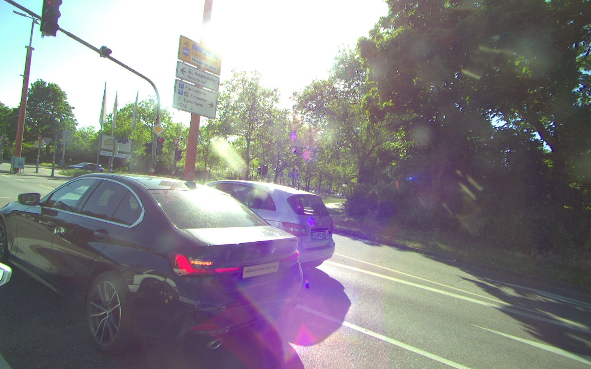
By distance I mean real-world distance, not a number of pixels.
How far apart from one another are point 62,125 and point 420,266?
6424cm

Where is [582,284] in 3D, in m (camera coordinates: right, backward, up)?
(7.42, -7.89, -2.30)

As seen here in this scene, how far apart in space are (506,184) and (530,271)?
6.60 m

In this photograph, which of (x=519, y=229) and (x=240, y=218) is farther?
(x=519, y=229)

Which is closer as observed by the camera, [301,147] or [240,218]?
[240,218]

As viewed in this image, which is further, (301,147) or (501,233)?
(301,147)

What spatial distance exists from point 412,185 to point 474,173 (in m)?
3.19

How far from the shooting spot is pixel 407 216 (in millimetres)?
15176

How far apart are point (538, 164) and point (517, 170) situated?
179cm

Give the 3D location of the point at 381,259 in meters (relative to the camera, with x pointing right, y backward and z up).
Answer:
(2.40, -8.57, -1.80)

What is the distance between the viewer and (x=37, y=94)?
2062 inches

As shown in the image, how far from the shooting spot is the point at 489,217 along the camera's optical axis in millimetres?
12055

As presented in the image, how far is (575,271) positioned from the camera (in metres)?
9.45

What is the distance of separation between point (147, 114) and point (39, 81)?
105 feet

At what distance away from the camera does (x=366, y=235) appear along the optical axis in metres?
12.7

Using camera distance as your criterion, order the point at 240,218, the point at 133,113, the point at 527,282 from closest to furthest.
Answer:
the point at 240,218 → the point at 527,282 → the point at 133,113

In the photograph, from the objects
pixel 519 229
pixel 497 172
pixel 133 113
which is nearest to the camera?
pixel 519 229

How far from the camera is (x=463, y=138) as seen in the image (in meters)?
11.4

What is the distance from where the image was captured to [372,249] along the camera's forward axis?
10.1m

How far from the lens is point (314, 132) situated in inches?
1158

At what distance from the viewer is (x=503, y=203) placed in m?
12.7

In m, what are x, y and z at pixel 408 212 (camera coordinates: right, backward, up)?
(5.68, -15.47, -0.98)

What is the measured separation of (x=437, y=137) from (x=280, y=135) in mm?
22608
